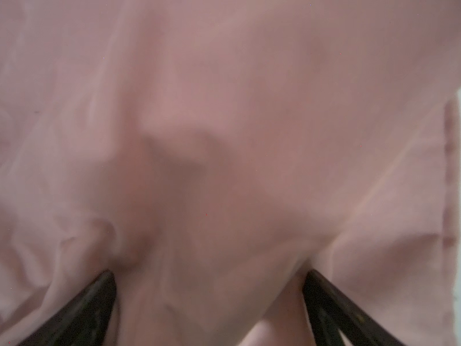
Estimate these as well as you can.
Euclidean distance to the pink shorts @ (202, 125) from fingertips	7 centimetres.
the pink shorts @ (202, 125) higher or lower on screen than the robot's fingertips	Higher.
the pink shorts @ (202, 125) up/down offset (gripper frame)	6 centimetres up.
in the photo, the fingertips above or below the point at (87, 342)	Above.
